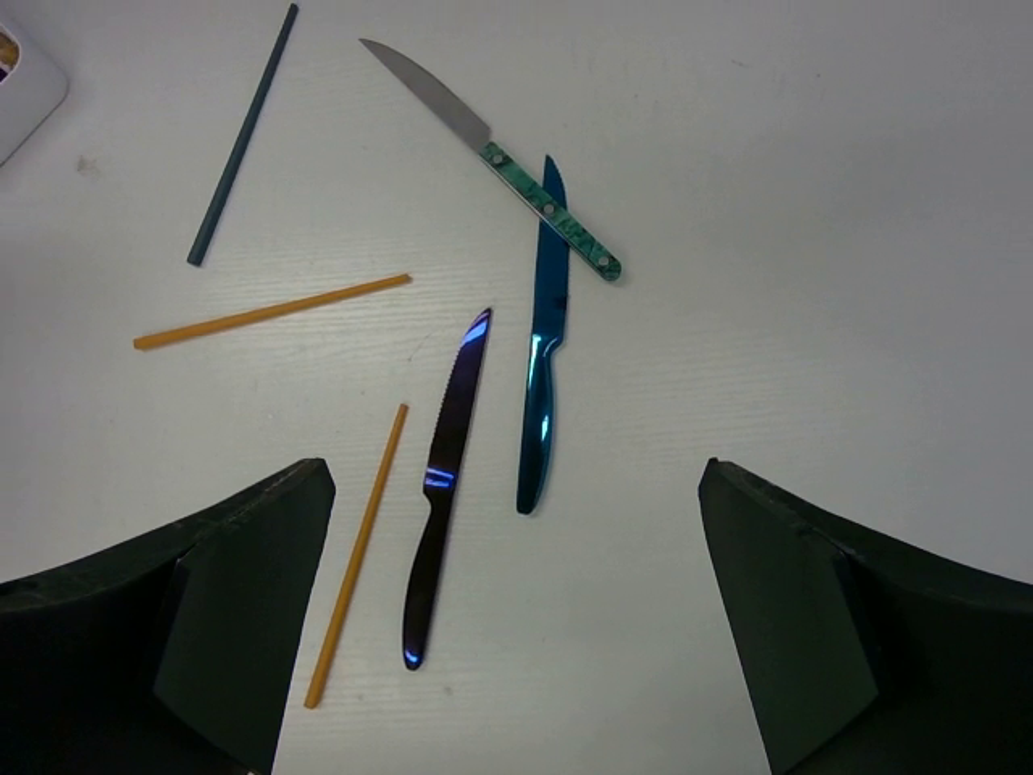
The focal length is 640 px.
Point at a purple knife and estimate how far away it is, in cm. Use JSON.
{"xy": [444, 493], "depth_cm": 37.4}
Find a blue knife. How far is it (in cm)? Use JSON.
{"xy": [544, 364], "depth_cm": 37.2}
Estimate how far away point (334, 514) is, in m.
0.384
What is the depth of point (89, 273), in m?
0.423
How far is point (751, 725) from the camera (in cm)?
34.0
